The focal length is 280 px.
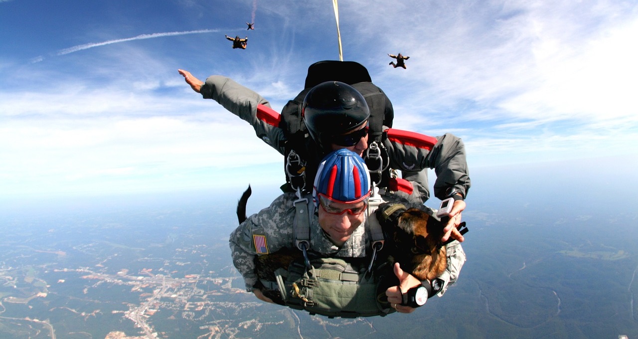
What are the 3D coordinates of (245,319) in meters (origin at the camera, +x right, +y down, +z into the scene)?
(-13.10, 26.96, 50.78)

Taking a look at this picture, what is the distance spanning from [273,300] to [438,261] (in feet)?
4.95

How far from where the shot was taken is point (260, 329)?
152ft

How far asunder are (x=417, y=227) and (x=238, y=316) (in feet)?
190

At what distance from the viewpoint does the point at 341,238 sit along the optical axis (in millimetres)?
2154

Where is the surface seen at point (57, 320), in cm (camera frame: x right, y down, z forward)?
(-5264, 3046, 5700)

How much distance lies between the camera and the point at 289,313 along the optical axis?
53.0 m

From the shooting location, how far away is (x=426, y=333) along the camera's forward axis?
4031 centimetres

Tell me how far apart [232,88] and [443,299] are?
6284 centimetres

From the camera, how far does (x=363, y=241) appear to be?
2246 mm

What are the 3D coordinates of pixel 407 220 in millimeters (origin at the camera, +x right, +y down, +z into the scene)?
(569, 329, 1822)

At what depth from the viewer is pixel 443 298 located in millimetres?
55375

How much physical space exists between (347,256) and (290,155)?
92 cm

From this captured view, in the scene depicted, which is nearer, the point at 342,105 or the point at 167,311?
the point at 342,105

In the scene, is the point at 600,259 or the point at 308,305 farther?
the point at 600,259

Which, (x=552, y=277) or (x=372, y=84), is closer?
(x=372, y=84)

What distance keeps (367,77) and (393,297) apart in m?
1.84

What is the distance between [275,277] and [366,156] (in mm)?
1295

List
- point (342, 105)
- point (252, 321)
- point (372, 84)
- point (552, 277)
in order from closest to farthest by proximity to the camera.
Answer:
point (342, 105), point (372, 84), point (252, 321), point (552, 277)

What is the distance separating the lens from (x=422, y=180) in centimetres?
282

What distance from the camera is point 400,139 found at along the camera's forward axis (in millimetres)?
2301

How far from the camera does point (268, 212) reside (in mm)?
2389

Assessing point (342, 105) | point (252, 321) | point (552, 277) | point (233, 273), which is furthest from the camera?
point (233, 273)
